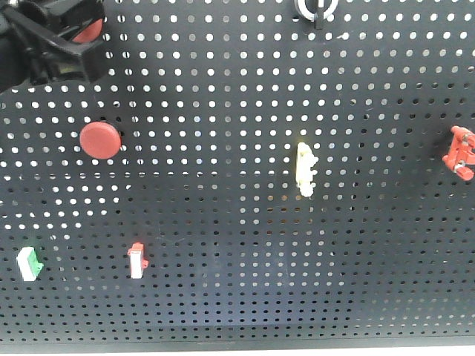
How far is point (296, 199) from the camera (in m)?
0.416
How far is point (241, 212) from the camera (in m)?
0.425
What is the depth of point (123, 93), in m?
0.363
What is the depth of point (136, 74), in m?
0.355
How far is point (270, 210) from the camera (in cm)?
42.2
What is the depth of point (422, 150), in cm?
39.6
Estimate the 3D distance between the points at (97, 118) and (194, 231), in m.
0.166
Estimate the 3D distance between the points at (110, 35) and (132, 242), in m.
0.233
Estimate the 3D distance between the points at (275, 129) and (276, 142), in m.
0.014
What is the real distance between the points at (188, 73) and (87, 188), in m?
0.173
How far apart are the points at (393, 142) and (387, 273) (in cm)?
17.7
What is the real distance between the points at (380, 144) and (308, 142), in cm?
8.0
